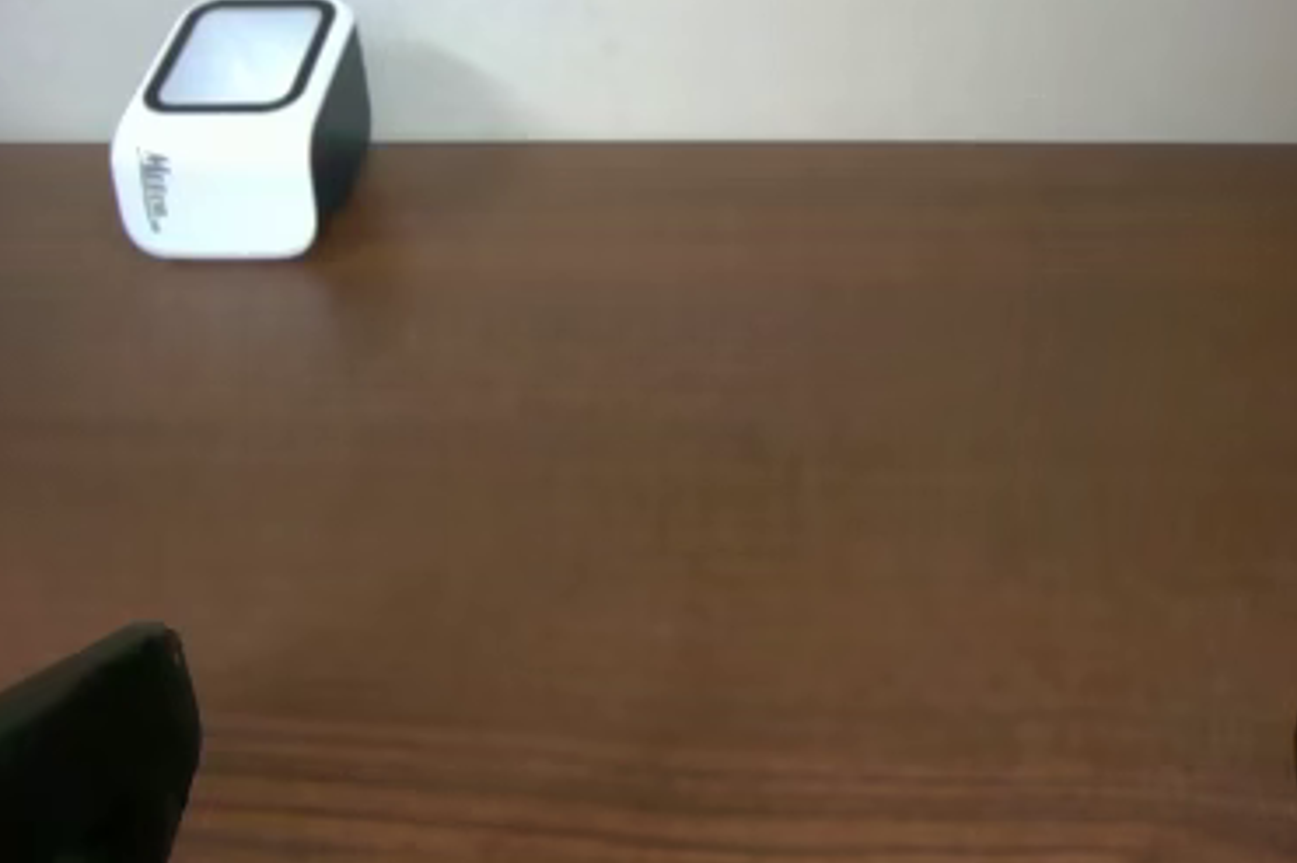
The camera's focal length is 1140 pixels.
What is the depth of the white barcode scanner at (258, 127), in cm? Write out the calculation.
Physical span ≈ 11.3 cm
Opposite edges: (120, 127), (368, 127)
Apparent span = 368 - 120 = 248 px
Distance from the camera = focal length · physical span / apparent span = 1140 · 11.3 / 248 = 51.9 cm
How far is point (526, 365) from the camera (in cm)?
43.9
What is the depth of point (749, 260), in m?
0.51
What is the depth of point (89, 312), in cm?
47.8
